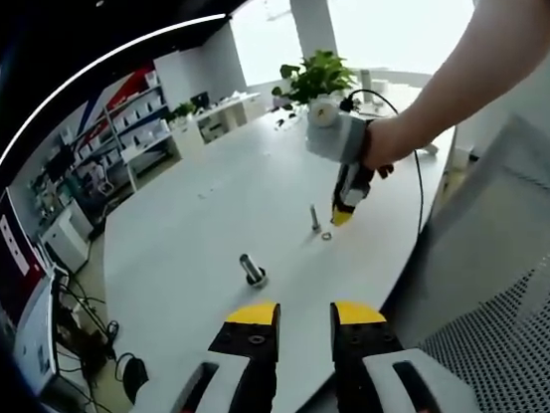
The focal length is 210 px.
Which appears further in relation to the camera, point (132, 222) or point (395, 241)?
point (132, 222)

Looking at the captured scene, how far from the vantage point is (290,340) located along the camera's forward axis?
250mm

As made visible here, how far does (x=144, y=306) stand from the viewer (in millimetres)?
366

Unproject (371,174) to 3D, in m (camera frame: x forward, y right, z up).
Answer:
(0.260, 0.129, 0.044)

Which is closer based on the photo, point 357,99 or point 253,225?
point 253,225

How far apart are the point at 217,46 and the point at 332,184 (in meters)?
5.421

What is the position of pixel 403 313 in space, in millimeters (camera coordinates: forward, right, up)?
(224, 173, -150)

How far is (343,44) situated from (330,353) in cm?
303.0

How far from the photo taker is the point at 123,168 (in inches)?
166.98

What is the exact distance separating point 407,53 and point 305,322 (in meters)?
2.716

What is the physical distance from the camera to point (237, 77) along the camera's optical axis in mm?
4137

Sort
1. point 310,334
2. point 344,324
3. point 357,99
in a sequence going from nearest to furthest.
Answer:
point 344,324 → point 310,334 → point 357,99

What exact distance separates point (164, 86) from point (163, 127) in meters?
2.631

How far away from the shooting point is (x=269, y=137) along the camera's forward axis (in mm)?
936

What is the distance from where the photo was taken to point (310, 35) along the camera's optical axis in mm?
2126

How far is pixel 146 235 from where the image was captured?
1.945ft

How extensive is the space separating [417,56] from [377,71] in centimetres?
57.1

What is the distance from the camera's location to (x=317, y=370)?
205 mm

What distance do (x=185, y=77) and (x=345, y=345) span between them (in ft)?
20.490

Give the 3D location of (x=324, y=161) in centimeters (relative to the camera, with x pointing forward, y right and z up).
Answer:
(61.4, 14.8, 13.6)

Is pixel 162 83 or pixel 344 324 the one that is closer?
pixel 344 324

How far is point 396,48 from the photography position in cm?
161.4

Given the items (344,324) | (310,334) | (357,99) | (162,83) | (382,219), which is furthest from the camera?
(162,83)
